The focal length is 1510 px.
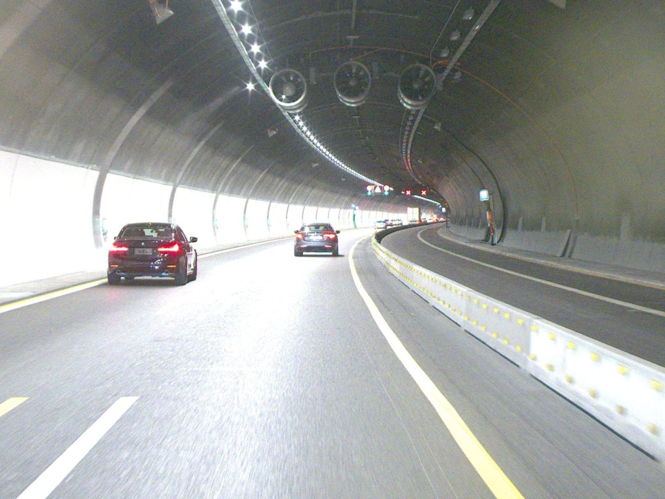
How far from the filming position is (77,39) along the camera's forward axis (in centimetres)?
3209

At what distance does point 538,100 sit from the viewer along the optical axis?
2199 inches

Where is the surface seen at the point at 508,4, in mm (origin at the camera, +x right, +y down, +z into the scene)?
(4712, -6532, 40661)

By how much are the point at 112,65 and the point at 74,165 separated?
446 centimetres

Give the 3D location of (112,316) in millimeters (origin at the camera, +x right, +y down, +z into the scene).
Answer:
(-3431, 1038, 23570)

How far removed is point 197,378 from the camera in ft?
47.9

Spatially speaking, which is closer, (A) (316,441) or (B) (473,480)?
(B) (473,480)

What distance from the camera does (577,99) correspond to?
161ft

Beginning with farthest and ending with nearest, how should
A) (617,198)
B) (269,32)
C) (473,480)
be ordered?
1. (617,198)
2. (269,32)
3. (473,480)

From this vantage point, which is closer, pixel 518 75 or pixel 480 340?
pixel 480 340

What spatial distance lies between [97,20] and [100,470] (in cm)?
2400

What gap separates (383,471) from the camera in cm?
910

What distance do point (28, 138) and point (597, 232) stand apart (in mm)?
27606

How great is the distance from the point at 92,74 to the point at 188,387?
925 inches

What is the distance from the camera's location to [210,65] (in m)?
49.0

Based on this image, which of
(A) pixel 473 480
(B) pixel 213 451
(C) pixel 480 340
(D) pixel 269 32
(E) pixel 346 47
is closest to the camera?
(A) pixel 473 480

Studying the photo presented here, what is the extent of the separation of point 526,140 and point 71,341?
2036 inches

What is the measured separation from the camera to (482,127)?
77.4 metres

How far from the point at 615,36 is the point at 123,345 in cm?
2327

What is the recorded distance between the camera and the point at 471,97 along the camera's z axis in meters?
67.9

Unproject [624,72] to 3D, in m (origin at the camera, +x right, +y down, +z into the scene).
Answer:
(7.84, -4.72, 40.75)

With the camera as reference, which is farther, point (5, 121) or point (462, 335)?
point (5, 121)

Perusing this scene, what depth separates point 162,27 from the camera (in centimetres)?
3780
